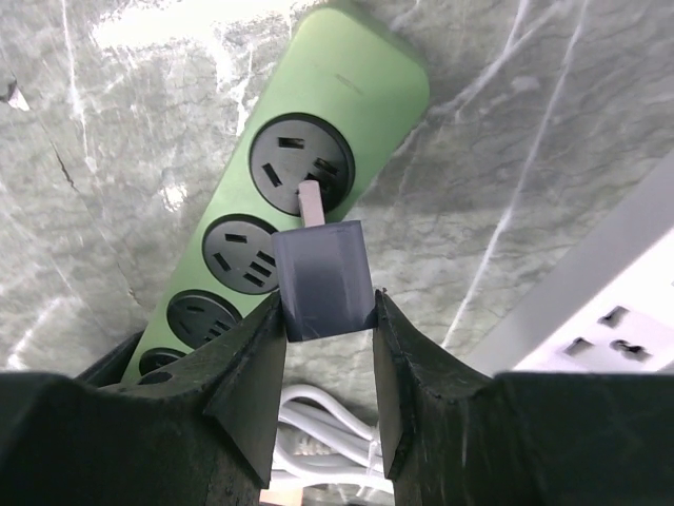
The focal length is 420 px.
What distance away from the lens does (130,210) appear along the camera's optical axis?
7.67 inches

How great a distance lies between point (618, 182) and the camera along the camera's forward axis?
161 millimetres

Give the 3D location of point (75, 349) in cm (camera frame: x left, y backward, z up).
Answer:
(16.8, -25.6, -6.2)

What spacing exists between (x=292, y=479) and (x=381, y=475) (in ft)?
0.165

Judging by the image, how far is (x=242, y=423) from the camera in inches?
3.37

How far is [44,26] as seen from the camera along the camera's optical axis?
6.10 inches

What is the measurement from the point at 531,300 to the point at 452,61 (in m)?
0.111

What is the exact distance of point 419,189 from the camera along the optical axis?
172 mm

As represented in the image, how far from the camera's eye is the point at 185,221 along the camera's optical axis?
0.194m

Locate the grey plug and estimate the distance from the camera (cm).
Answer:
(322, 276), 13.0 cm

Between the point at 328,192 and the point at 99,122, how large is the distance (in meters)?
0.108

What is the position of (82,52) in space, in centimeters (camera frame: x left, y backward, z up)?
(10.1, -15.8, 7.7)

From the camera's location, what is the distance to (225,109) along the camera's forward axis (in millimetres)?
164

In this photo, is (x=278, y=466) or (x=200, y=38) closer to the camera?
(x=200, y=38)

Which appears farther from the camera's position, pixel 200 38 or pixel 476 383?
pixel 200 38

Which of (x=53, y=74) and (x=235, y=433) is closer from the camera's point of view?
(x=235, y=433)

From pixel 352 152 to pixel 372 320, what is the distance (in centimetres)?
5.5

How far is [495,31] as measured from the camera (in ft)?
0.455
